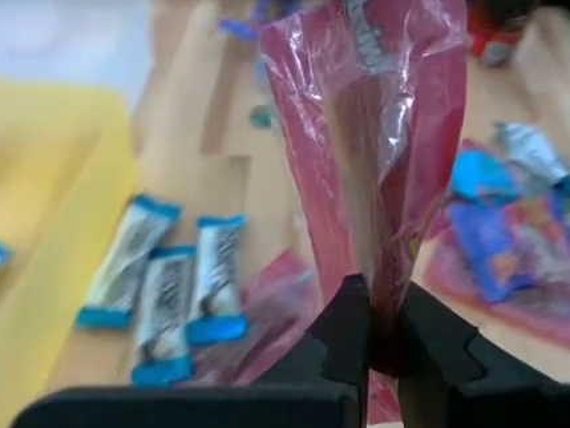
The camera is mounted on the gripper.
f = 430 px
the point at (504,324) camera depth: 10.3in
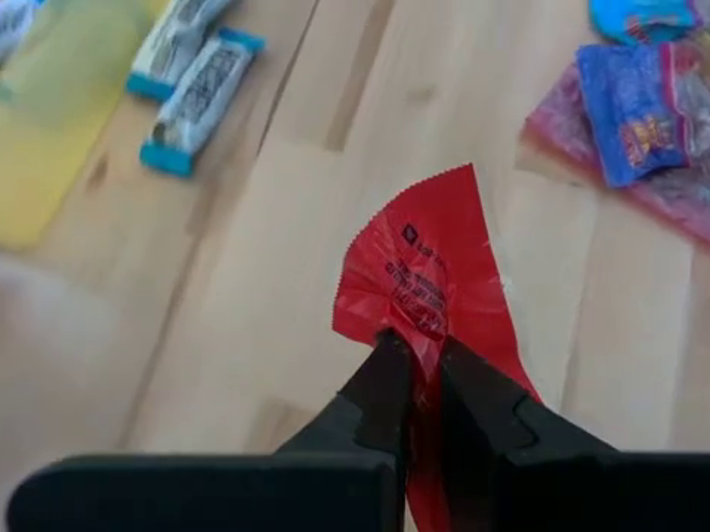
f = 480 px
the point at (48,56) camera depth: 10.2in
